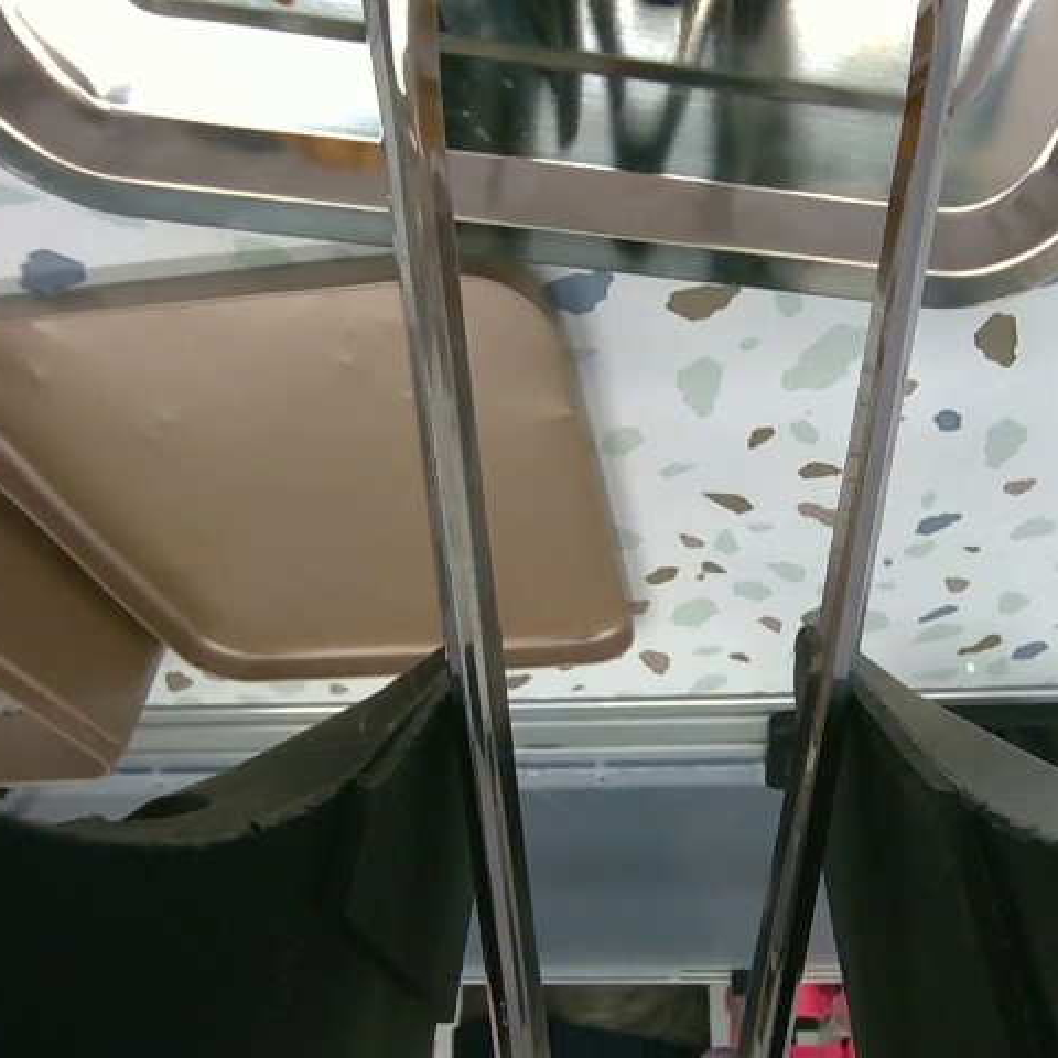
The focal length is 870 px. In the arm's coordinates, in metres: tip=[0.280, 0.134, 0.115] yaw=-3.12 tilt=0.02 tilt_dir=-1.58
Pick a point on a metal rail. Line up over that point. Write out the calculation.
Metal rail: pixel (794, 887)
Spot straight below the gripper: (651, 285)
Error right in the image ≈ 0.021 m
Error up in the image ≈ -0.001 m
Image right, in the arm's axes = (cos(yaw), sin(yaw)) = (cos(-3.12), sin(-3.12)) = (-1.000, -0.022)
Image up, in the arm's axes = (-sin(yaw), cos(yaw)) = (0.022, -1.000)
Move = error right * image right + error up * image up = 0.021 * (-1.000, -0.022) + (-0.001) * (0.022, -1.000) = (-0.021, 0.001) m
New position = tip + move = (0.280, 0.134) + (-0.021, 0.001) = (0.259, 0.135) m
Length of the move = sqrt((-0.021)^2 + 0.001^2) = 0.021 m
Lined up before the move (within 0.02 m)? 0.021 >= 0.02, so no
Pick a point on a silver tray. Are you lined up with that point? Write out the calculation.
Silver tray: pixel (706, 142)
Spot straight below the gripper: (651, 285)
Error right in the image ≈ 0.013 m
Error up in the image ≈ 0.038 m
Image right, in the arm's axes = (cos(yaw), sin(yaw)) = (cos(-3.12), sin(-3.12)) = (-1.000, -0.022)
Image up, in the arm's axes = (-sin(yaw), cos(yaw)) = (0.022, -1.000)
Move = error right * image right + error up * image up = 0.013 * (-1.000, -0.022) + 0.038 * (0.022, -1.000) = (-0.012, -0.038) m
New position = tip + move = (0.280, 0.134) + (-0.012, -0.038) = (0.268, 0.096) m
Length of the move = sqrt((-0.012)^2 + (-0.038)^2) = 0.040 m
Lined up (within 0.02 m)? 0.040 >= 0.02, so no
